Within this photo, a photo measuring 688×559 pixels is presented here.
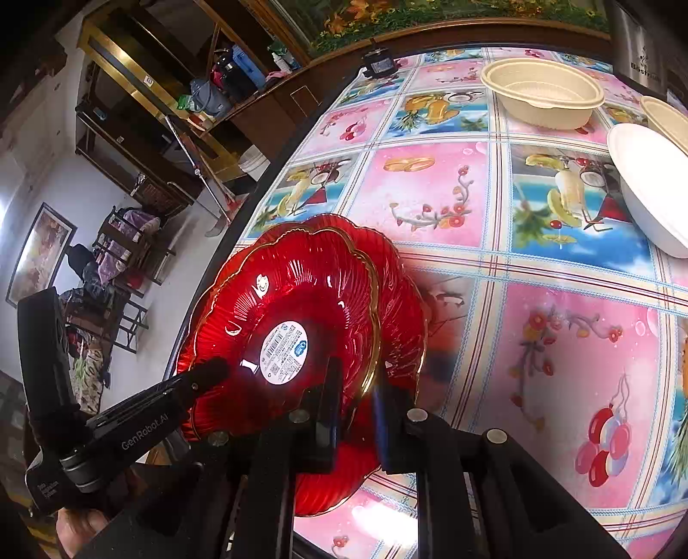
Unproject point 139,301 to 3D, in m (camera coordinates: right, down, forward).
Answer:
(-2.714, 0.070, 2.595)

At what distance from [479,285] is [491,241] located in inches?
1.41

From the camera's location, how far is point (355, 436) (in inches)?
4.01

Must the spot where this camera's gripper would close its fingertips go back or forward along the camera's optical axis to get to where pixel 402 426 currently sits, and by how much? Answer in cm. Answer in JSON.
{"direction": "back", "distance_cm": 5.3}

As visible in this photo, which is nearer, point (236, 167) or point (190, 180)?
point (236, 167)

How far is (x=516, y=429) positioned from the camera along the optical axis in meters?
0.11

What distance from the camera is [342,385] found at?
10.1cm

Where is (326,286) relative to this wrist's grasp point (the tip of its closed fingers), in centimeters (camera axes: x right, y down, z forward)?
(-1.7, -4.2, 3.7)

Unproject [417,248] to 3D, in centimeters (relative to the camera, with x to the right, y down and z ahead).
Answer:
(4.9, -3.5, 19.0)

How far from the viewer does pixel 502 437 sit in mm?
63

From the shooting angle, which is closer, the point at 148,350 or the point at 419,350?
the point at 419,350

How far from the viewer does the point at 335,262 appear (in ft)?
0.52

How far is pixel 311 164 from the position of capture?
1.055ft

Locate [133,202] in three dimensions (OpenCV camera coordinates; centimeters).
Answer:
(-373.8, -160.7, 316.6)

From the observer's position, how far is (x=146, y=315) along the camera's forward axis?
2336mm

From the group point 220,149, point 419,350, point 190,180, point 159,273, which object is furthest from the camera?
point 190,180

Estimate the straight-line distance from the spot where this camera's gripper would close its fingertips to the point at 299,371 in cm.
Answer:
4.1

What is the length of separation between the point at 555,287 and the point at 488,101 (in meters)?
0.26

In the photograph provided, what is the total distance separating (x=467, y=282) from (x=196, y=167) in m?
2.22

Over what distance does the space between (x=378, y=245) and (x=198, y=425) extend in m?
0.17

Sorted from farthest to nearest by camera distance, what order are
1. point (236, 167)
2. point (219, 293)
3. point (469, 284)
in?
1. point (236, 167)
2. point (219, 293)
3. point (469, 284)

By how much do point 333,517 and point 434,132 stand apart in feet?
1.17

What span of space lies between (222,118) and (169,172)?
2228 mm

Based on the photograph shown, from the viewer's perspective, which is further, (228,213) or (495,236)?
(228,213)

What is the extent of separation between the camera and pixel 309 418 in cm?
7.9

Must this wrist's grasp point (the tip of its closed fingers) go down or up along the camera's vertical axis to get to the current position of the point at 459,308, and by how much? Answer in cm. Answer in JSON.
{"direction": "up", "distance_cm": 2.8}

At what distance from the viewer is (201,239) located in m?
2.28
